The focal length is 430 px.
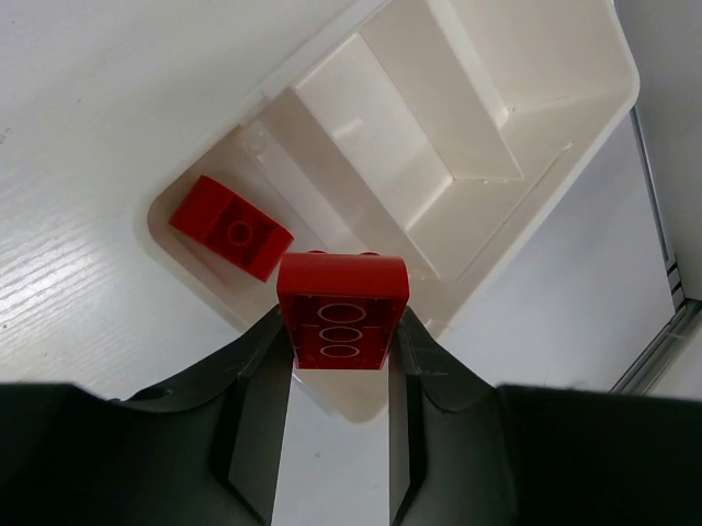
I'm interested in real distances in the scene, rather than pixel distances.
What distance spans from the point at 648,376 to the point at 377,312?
526mm

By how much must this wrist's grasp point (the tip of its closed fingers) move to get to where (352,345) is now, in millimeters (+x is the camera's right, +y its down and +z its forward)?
(7, 6, -23)

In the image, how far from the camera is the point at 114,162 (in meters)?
0.22

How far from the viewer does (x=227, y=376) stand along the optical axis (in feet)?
0.28

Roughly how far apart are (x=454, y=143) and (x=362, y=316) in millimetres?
205

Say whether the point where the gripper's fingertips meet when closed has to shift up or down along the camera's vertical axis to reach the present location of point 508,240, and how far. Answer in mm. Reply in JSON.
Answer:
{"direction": "up", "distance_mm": 31}

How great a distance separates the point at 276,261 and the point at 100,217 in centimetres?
9.2

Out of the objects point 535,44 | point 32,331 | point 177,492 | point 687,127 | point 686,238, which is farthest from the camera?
point 686,238

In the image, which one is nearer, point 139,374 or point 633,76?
point 139,374

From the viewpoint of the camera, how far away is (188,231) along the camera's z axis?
0.22 m

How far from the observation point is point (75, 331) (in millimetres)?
218

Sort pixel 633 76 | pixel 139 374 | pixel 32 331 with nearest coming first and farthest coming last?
pixel 32 331 < pixel 139 374 < pixel 633 76

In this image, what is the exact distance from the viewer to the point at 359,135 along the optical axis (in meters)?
0.28

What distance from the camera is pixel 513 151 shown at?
29.7cm

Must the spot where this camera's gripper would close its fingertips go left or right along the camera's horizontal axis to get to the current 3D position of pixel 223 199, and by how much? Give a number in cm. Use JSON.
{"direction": "left", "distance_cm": 6.0}

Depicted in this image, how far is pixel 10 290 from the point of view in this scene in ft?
0.67

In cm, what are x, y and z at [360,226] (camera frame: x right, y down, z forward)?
(0.6, -2.5, 26.2)

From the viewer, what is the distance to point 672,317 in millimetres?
531

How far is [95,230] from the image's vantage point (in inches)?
8.53

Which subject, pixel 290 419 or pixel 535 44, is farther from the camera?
pixel 535 44

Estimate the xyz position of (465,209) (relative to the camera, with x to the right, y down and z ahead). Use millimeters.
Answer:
(75, -37, 281)

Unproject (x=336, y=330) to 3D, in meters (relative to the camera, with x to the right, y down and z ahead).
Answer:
(-0.004, 0.018, 0.120)

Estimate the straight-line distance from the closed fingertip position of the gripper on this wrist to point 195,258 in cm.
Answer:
11.9

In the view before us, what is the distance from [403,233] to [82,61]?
0.18 m

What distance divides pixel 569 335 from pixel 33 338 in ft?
1.38

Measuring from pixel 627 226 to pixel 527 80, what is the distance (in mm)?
221

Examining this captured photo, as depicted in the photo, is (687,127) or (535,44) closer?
(535,44)
